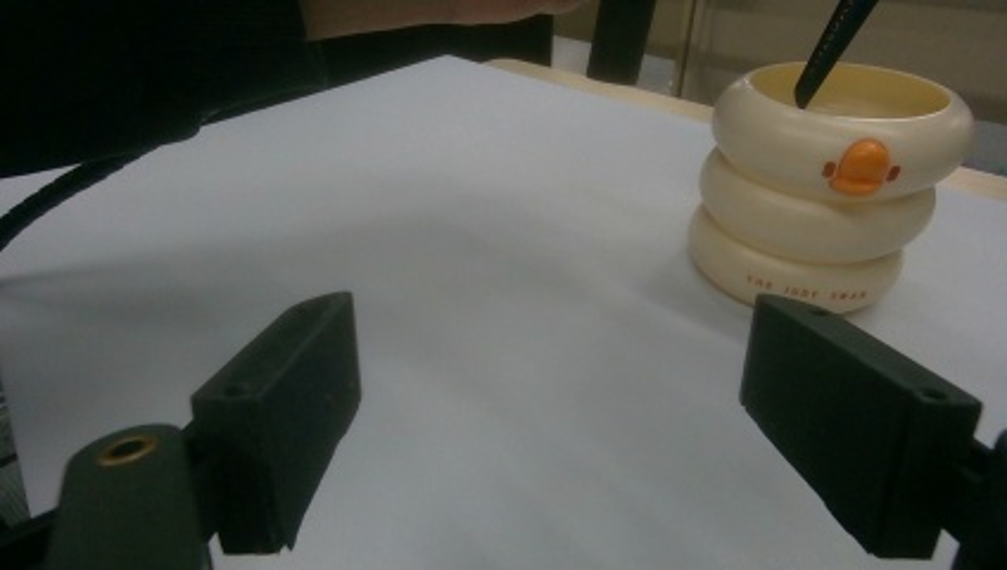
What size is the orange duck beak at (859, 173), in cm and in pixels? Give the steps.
Actual size ≈ 2.1 cm
Edge pixels: (852, 143), (865, 194)
Size in the image = √((865 - 852)² + (194 - 143)²) = 53 px
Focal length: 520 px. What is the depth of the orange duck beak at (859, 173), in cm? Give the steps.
Distance = focal length · actual size / size in the image = 520 · 2.1 / 53 = 20.6 cm
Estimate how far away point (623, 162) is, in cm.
40.0
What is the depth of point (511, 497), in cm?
19.2
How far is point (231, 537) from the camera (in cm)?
6.7
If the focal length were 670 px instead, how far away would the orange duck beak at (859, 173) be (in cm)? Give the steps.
Distance = focal length · actual size / size in the image = 670 · 2.1 / 53 = 26.5 cm
